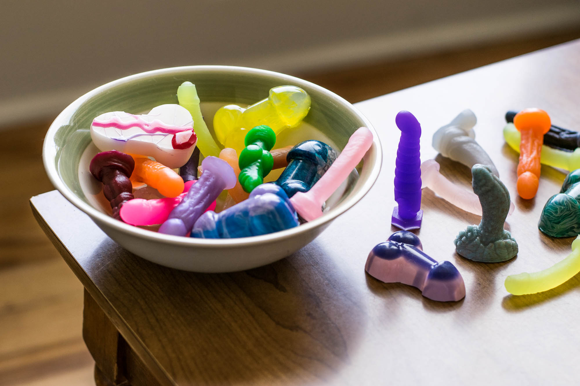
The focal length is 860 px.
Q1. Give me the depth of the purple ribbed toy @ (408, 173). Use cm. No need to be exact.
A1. 47

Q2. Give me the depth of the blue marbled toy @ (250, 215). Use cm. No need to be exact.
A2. 40

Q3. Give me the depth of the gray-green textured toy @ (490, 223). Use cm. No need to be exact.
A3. 46

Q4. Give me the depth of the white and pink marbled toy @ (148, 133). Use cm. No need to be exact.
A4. 46

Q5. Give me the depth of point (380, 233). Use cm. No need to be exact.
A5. 48

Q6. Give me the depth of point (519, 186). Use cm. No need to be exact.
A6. 51

